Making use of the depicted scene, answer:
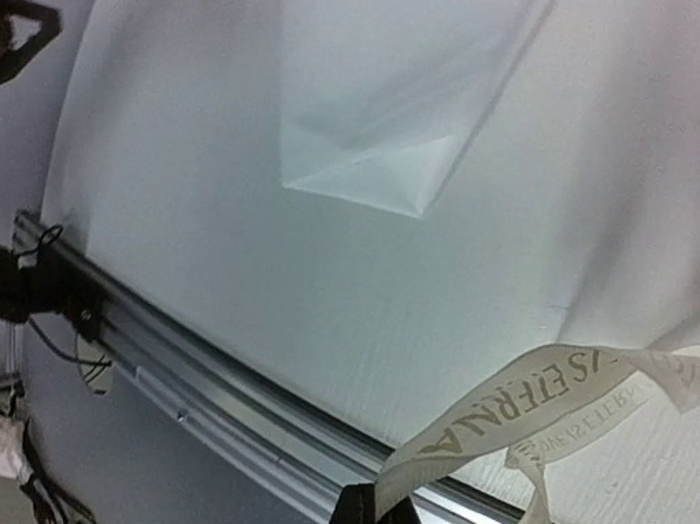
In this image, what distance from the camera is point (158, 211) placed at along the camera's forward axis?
1.568 ft

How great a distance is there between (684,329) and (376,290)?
0.219m

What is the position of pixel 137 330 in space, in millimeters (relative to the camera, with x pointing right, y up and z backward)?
(-237, -75, -487)

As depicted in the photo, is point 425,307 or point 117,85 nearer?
point 425,307

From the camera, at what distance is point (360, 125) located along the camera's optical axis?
1.157 ft

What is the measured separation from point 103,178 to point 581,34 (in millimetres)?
544

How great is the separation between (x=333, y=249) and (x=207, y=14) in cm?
30.1

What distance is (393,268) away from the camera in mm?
342

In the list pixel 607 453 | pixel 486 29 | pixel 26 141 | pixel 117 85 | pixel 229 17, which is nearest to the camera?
pixel 607 453

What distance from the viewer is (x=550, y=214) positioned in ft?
0.935

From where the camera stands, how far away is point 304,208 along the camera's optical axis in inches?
14.97

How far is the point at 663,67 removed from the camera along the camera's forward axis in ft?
0.790

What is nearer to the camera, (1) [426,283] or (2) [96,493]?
(1) [426,283]

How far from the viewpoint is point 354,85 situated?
0.355 meters

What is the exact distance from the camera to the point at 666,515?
0.787 ft

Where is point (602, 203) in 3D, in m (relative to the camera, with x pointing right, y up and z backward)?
(0.159, 0.038, -0.268)

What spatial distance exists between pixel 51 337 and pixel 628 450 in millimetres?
733

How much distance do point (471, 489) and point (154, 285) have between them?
0.375 m

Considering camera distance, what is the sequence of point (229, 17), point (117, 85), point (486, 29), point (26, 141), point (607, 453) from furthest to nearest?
1. point (26, 141)
2. point (117, 85)
3. point (229, 17)
4. point (486, 29)
5. point (607, 453)

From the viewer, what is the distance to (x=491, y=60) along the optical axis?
0.985 ft

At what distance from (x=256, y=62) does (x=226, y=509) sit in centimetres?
44.0

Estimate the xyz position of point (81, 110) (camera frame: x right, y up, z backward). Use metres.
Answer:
(-0.385, 0.216, -0.578)
